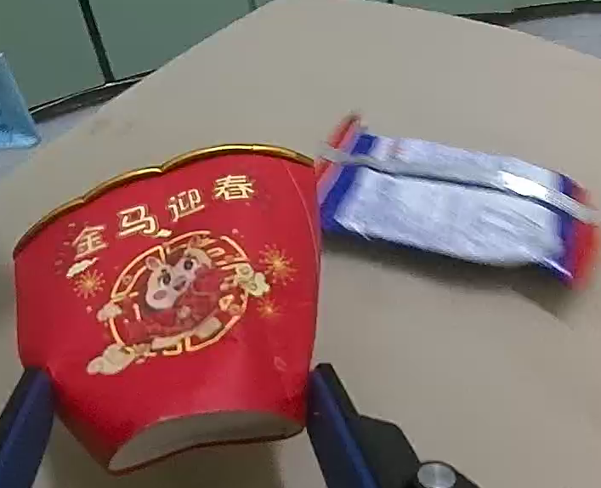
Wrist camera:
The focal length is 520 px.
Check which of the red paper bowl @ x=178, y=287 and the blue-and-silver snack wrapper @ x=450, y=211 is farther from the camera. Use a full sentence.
Of the red paper bowl @ x=178, y=287 and the blue-and-silver snack wrapper @ x=450, y=211, the more distant from the viewpoint is the blue-and-silver snack wrapper.
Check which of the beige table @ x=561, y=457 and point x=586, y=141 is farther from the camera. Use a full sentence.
Of the beige table @ x=561, y=457 and point x=586, y=141, the more distant from the viewpoint is point x=586, y=141.
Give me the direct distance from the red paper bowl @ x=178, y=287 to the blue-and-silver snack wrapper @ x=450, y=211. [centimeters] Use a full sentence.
From the red paper bowl @ x=178, y=287 to the blue-and-silver snack wrapper @ x=450, y=211 it is 13.4 centimeters.
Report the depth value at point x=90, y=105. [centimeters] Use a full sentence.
In camera coordinates, point x=90, y=105 has a depth of 138.0 centimeters.
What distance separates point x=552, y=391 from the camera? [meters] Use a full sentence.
The depth of point x=552, y=391 is 0.166 meters.
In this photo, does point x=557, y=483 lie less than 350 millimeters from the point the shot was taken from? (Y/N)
Y
